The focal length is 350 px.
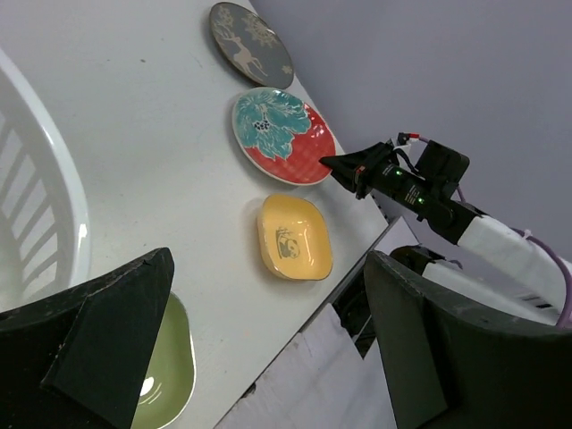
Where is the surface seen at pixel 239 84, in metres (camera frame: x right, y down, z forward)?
(-0.076, -0.256, 0.672)

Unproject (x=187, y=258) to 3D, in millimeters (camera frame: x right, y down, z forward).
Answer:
(-121, 53, 460)

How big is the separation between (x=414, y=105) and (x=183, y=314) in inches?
25.76

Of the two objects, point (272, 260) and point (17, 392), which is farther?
point (272, 260)

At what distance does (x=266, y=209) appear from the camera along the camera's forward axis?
1.881 ft

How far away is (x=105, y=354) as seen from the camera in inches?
3.77

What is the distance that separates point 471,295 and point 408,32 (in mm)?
537

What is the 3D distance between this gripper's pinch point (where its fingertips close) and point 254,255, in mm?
391

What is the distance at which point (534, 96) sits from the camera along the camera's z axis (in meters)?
0.65

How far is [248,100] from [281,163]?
0.430ft

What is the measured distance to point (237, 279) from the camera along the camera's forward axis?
1.641 feet

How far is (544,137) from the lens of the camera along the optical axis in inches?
25.92

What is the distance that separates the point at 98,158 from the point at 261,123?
0.996ft

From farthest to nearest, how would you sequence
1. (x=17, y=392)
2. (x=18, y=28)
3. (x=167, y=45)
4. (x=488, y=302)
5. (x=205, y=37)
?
1. (x=205, y=37)
2. (x=167, y=45)
3. (x=488, y=302)
4. (x=18, y=28)
5. (x=17, y=392)

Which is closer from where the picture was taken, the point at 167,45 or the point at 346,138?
the point at 167,45

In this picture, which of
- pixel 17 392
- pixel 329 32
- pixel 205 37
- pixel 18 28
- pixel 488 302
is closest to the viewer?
pixel 17 392

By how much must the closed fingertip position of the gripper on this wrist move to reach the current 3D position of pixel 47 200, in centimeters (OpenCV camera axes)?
(-16.6, -3.0, 10.8)

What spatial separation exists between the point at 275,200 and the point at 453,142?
0.44 metres

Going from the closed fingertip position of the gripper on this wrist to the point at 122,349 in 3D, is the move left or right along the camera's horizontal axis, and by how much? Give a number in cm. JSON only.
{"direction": "left", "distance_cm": 4.2}

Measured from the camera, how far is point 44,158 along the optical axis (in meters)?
0.24

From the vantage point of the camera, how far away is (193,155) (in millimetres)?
532

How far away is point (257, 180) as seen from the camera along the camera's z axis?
1.980 ft

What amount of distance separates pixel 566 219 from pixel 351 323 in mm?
485

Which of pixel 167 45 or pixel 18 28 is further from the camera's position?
pixel 167 45

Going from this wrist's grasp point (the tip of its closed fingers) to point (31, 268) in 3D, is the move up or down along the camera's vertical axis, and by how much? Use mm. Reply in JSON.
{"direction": "down", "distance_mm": 29}

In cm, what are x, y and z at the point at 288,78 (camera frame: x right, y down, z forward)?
(1.9, -30.6, 76.6)

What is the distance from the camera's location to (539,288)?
0.46 meters
